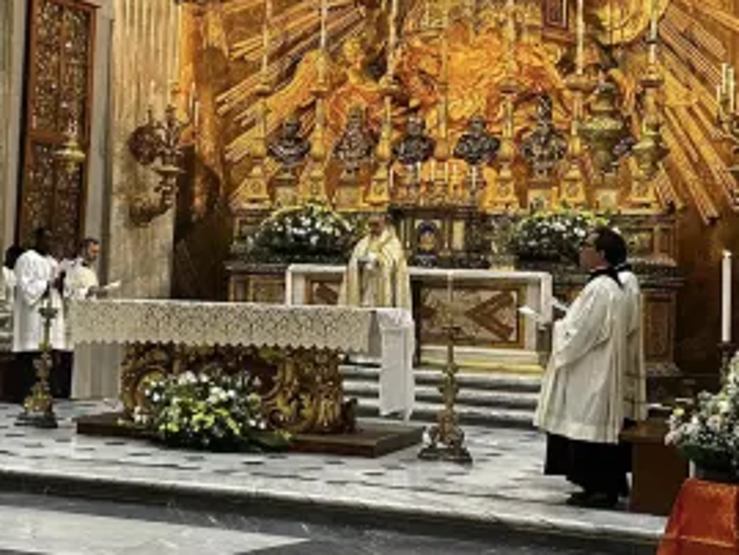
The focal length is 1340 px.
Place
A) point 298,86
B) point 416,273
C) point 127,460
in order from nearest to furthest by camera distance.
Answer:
point 127,460, point 416,273, point 298,86

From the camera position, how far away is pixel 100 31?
16.0m

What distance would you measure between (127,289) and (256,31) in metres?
4.21

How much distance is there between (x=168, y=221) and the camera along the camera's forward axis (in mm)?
16556

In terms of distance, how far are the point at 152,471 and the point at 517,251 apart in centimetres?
720

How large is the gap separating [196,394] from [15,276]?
3.56 meters

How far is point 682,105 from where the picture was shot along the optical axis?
1575cm

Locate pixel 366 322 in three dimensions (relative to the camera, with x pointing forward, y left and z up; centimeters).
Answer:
(974, 2, -33)

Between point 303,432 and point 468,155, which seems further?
point 468,155

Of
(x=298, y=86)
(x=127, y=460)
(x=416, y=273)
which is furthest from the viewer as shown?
(x=298, y=86)

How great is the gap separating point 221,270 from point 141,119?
2299 mm

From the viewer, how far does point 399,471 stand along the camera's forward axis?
29.5 feet

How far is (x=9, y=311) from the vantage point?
42.6 ft

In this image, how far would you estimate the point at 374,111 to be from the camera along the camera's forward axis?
17.2 metres

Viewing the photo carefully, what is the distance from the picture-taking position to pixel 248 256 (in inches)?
617

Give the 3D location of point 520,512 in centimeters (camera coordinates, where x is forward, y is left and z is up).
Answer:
(732, -82, -127)

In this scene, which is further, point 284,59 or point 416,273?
point 284,59

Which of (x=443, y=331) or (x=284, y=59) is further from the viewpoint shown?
(x=284, y=59)

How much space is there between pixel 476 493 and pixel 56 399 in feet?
21.4

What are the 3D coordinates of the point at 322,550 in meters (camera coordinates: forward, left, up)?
(6.69, 0.24, -1.36)

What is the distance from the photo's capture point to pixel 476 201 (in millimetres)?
15915

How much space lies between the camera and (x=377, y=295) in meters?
12.6

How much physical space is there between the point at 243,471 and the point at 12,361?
15.6 feet
